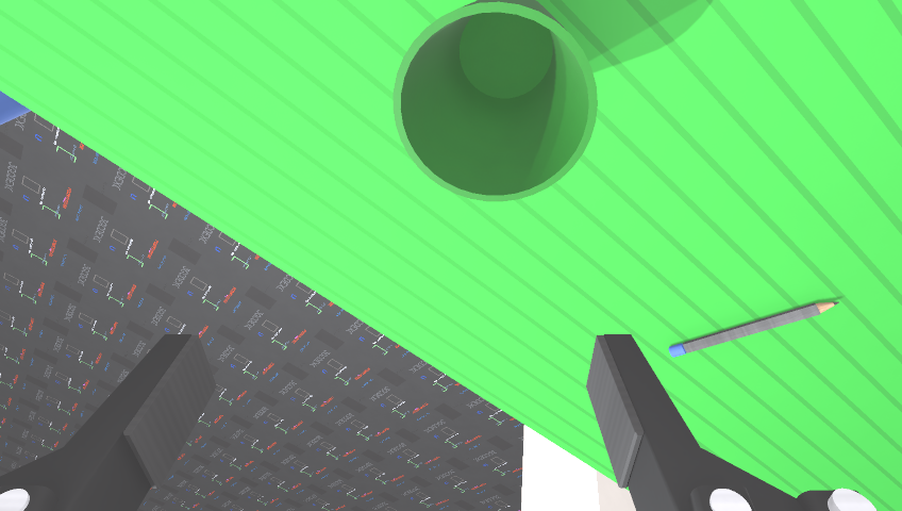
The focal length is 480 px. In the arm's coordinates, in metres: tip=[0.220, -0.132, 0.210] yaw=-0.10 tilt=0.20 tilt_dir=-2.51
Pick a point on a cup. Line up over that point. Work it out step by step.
Cup: at (495, 100)
Going straight down, the gripper lands at: (487, 63)
Offset right in the image: about 0.006 m
Offset up in the image: about -0.018 m
Image right, in the arm's axes = (cos(yaw), sin(yaw)) = (cos(-0.10), sin(-0.10)) = (0.995, -0.100)
Image up, in the arm's axes = (-sin(yaw), cos(yaw)) = (0.100, 0.995)
Move = offset right * image right + offset up * image up = 0.006 * (0.995, -0.100) + (-0.018) * (0.100, 0.995) = (0.004, -0.019) m
Target = tip + move = (0.220, -0.132) + (0.004, -0.019) = (0.224, -0.151) m
Distance to move = sqrt(0.004^2 + (-0.019)^2) = 0.019 m
Lined up to begin with (within 0.02 m)? 0.019 < 0.02, so yes
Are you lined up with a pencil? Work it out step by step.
Pencil: at (751, 328)
Going straight down, the gripper lands at: (487, 63)
Offset right in the image: about 0.186 m
Offset up in the image: about -0.163 m
Image right, in the arm's axes = (cos(yaw), sin(yaw)) = (cos(-0.10), sin(-0.10)) = (0.995, -0.100)
Image up, in the arm's axes = (-sin(yaw), cos(yaw)) = (0.100, 0.995)
Move = offset right * image right + offset up * image up = 0.186 * (0.995, -0.100) + (-0.163) * (0.100, 0.995) = (0.169, -0.181) m
Target = tip + move = (0.220, -0.132) + (0.169, -0.181) = (0.389, -0.313) m
Distance to move = sqrt(0.169^2 + (-0.181)^2) = 0.248 m
Lined up (within 0.02 m)? 0.248 >= 0.02, so no
